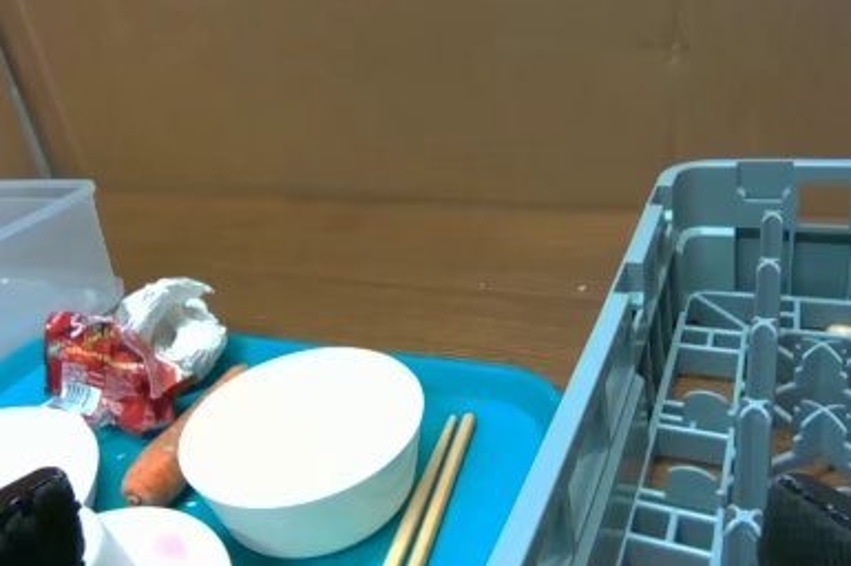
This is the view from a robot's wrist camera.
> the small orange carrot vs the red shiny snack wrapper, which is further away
the red shiny snack wrapper
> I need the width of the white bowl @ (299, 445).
approx. 11.2 cm
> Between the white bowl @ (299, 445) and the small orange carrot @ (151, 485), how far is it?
approx. 8.1 cm
